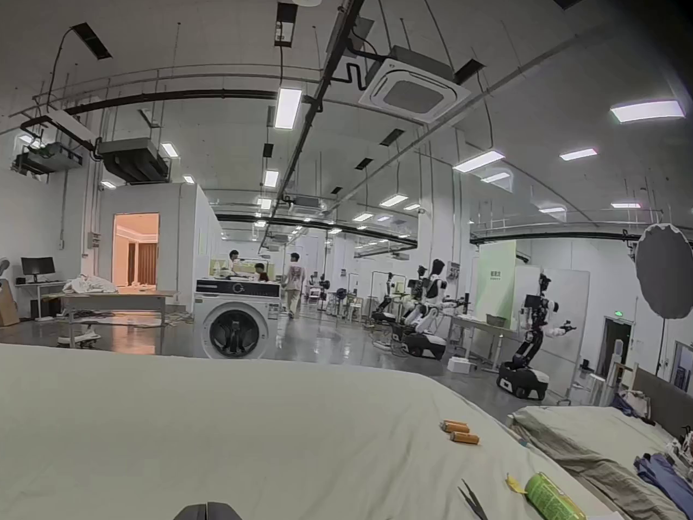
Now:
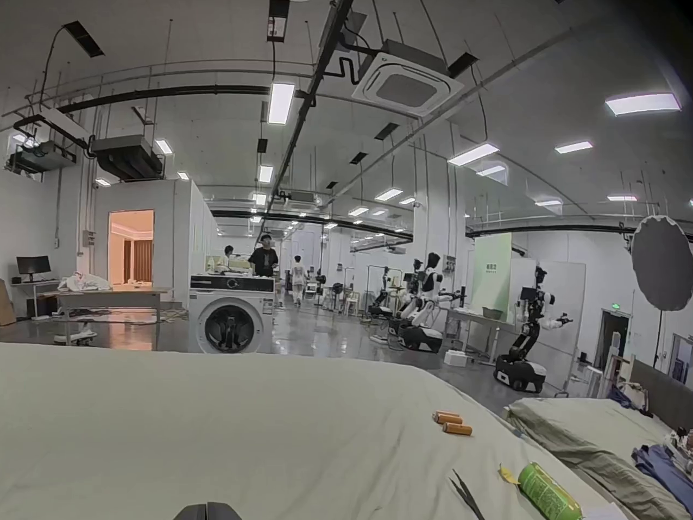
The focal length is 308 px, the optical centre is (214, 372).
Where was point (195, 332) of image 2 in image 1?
[199, 336]
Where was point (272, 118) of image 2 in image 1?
[278, 123]
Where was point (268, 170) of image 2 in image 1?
[274, 175]
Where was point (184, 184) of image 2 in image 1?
[190, 188]
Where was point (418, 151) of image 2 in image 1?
[423, 157]
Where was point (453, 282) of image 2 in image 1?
[457, 289]
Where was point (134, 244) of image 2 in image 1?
[139, 246]
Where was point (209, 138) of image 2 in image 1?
[215, 142]
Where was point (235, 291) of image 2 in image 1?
[240, 296]
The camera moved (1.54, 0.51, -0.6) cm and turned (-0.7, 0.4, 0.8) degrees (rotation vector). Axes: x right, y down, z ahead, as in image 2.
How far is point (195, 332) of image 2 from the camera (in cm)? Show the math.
In image 1: (199, 336)
Lens distortion: small
With the camera's turn undone = (199, 336) rotated by (0.7, -0.4, -0.8) degrees = (196, 332)
Parallax in x = 196 - 195 = 1 px, too small to triangulate
Estimated depth: about 217.2 cm
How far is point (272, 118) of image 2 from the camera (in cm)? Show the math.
In image 1: (278, 123)
Lens distortion: too large to triangulate
Estimated depth: about 363.8 cm
